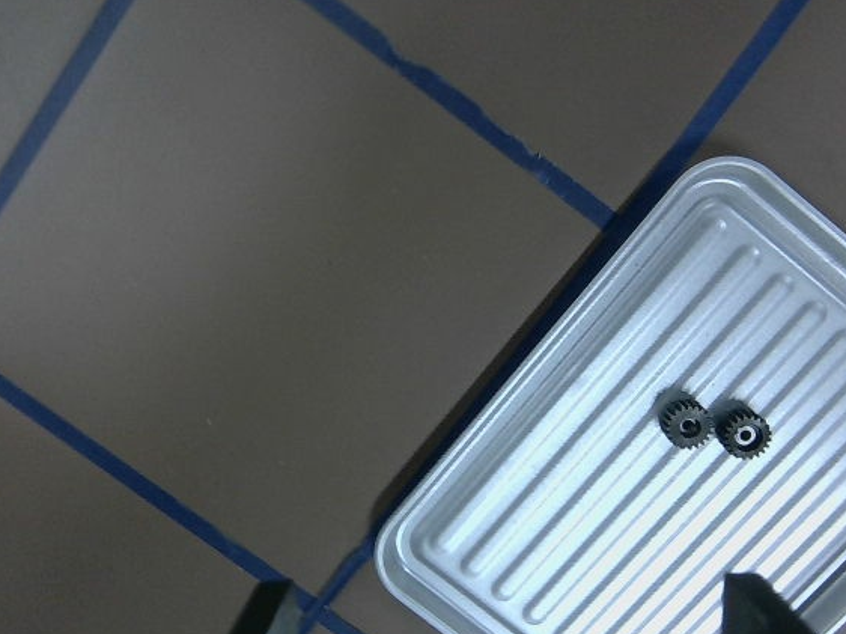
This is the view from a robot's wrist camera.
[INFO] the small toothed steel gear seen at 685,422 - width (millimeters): 22
